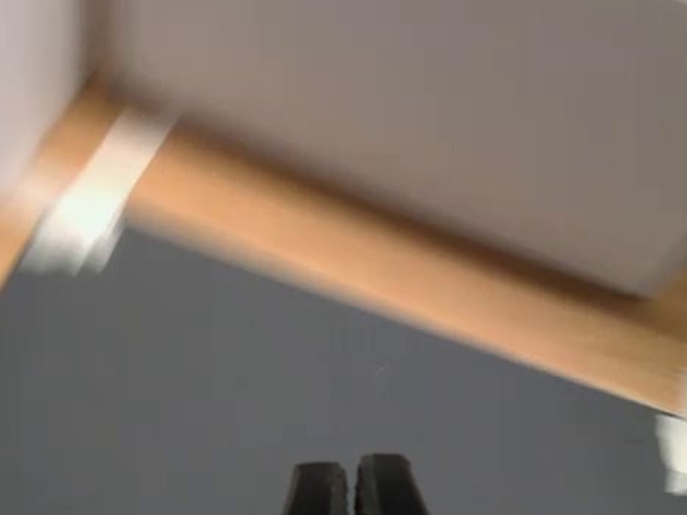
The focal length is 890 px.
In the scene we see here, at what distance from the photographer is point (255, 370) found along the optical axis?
46.4 centimetres

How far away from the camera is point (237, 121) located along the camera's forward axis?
1.740ft

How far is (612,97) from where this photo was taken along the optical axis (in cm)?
43.8

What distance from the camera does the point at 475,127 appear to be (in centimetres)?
47.8

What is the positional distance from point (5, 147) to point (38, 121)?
35mm

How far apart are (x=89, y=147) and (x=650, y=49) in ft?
1.01

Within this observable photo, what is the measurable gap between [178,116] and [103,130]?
4.6 centimetres

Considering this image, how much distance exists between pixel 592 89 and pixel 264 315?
0.661 feet

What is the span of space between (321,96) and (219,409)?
0.589 feet

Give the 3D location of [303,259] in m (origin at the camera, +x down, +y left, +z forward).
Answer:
(0.001, 0.023, 0.508)

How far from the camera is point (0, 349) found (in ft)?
1.45

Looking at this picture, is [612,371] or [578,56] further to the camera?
[612,371]

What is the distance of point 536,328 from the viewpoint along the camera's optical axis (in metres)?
0.52

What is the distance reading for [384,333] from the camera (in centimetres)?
49.2

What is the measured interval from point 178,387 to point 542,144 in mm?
226

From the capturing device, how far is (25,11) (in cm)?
43.5

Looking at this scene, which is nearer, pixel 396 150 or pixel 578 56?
pixel 578 56

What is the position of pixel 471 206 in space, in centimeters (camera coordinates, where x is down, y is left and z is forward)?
(-2.9, -7.4, 52.2)

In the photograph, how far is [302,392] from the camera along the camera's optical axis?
1.519 ft

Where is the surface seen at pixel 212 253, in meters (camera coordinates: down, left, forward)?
(-0.002, 0.073, 0.498)
